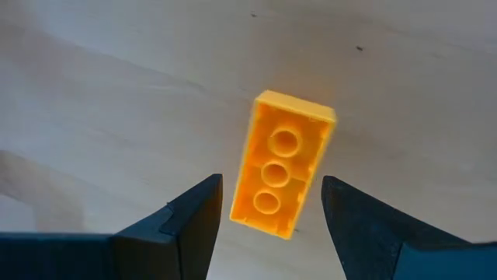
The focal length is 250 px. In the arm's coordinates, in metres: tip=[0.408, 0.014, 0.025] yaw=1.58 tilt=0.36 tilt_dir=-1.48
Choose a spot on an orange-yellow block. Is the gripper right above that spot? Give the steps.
Orange-yellow block: pixel (281, 174)
Where the gripper would land: (274, 186)
Error right in the picture: about 0.005 m
Error up in the picture: about 0.010 m
Picture right, in the arm's axes = (cos(yaw), sin(yaw)) = (cos(1.58), sin(1.58)) = (-0.009, 1.000)
Picture up, in the arm's axes = (-sin(yaw), cos(yaw)) = (-1.000, -0.009)
Move = error right * picture right + error up * picture up = 0.005 * (-0.009, 1.000) + 0.010 * (-1.000, -0.009) = (-0.010, 0.005) m
Goal = tip + move = (0.408, 0.014) + (-0.010, 0.005) = (0.398, 0.019) m
Length of the move = sqrt((-0.010)^2 + 0.005^2) = 0.011 m
Lined up (within 0.02 m)? 0.011 < 0.02, so yes
